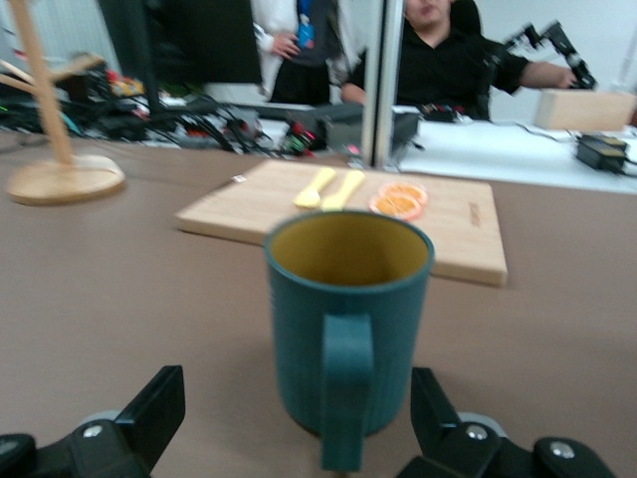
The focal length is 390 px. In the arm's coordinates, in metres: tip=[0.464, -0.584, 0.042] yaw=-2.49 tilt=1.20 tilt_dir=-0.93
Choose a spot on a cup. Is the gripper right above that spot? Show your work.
Cup: pixel (348, 271)
Where the gripper would land: (298, 463)
Gap right in the picture ≈ 0.027 m
Gap up in the picture ≈ 0.081 m
Picture right, in the arm's axes = (cos(yaw), sin(yaw)) = (cos(-2.49), sin(-2.49)) = (-0.795, -0.606)
Picture up, in the arm's axes = (-sin(yaw), cos(yaw)) = (0.606, -0.795)
Move = gap right × picture right + gap up × picture up = 0.027 × (-0.795, -0.606) + 0.081 × (0.606, -0.795) = (0.028, -0.081) m
New position = tip + move = (0.464, -0.584) + (0.028, -0.081) = (0.492, -0.665) m
Length of the move = √(0.028² + (-0.081)²) = 0.086 m
Lined up (within 0.02 m)? 0.086 ≥ 0.02, so no
